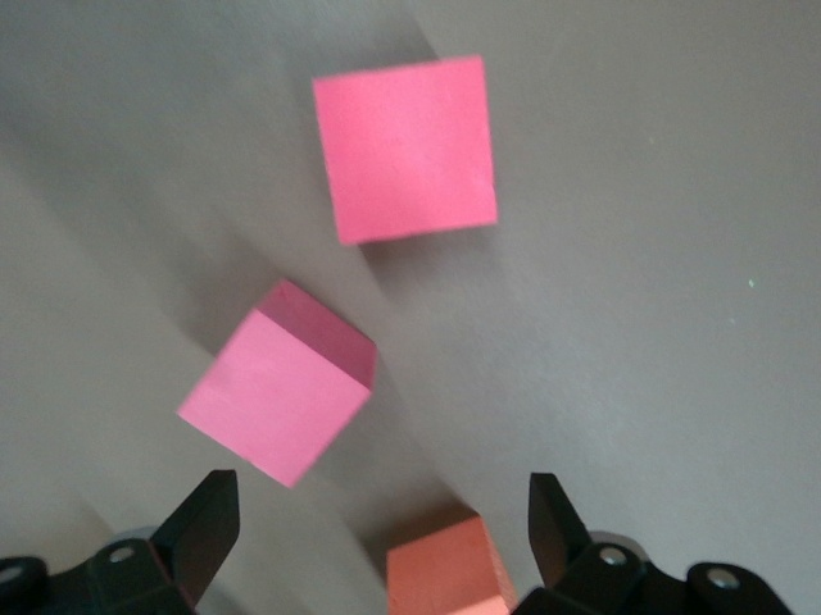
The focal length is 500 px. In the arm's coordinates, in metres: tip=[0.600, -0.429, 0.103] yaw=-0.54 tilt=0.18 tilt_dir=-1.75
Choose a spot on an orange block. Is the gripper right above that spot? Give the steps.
Orange block: pixel (452, 573)
Where the gripper would land: (382, 376)
Offset right in the image ≈ 0.035 m
Offset up in the image ≈ -0.103 m
Image right, in the arm's axes = (cos(yaw), sin(yaw)) = (cos(-0.54), sin(-0.54)) = (0.858, -0.514)
Image up, in the arm's axes = (-sin(yaw), cos(yaw)) = (0.514, 0.858)
Move = offset right · image right + offset up · image up = 0.035 · (0.858, -0.514) + (-0.103) · (0.514, 0.858) = (-0.023, -0.106) m
Goal = tip + move = (0.600, -0.429) + (-0.023, -0.106) = (0.577, -0.535) m
Length of the move = √((-0.023)² + (-0.106)²) = 0.108 m
Lined up (within 0.02 m)? 0.108 ≥ 0.02, so no
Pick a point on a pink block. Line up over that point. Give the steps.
Pink block: pixel (289, 378)
Where the gripper would land: (382, 376)
Offset right in the image ≈ -0.038 m
Offset up in the image ≈ 0.024 m
Image right, in the arm's axes = (cos(yaw), sin(yaw)) = (cos(-0.54), sin(-0.54)) = (0.858, -0.514)
Image up, in the arm's axes = (-sin(yaw), cos(yaw)) = (0.514, 0.858)
Move = offset right · image right + offset up · image up = -0.038 · (0.858, -0.514) + 0.024 · (0.514, 0.858) = (-0.020, 0.040) m
Goal = tip + move = (0.600, -0.429) + (-0.020, 0.040) = (0.580, -0.389) m
Length of the move = √((-0.020)² + 0.040²) = 0.045 m
Lined up already (within 0.02 m)? 0.045 ≥ 0.02, so no
